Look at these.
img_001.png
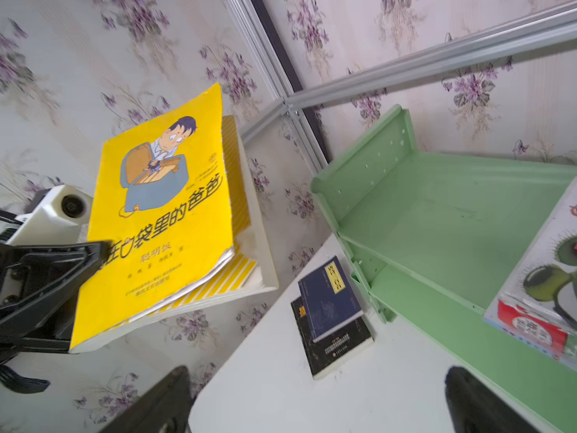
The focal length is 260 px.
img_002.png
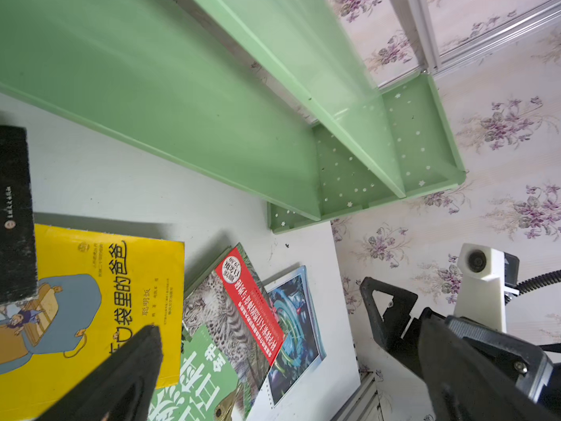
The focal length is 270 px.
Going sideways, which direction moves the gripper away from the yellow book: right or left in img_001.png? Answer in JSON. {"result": "right"}
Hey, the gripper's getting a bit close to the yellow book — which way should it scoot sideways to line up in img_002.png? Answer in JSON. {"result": "left"}
